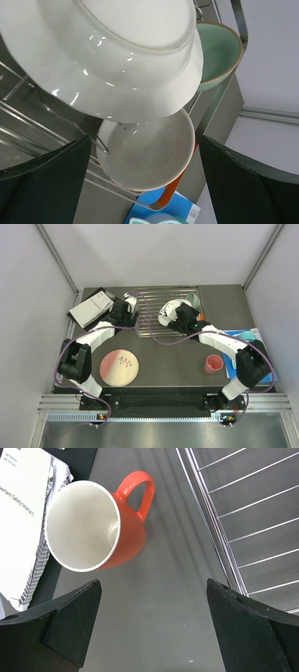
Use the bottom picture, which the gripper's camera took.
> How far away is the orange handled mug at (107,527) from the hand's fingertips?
0.143 m
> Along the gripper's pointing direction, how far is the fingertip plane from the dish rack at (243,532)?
0.085 m
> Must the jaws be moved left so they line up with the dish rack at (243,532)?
no
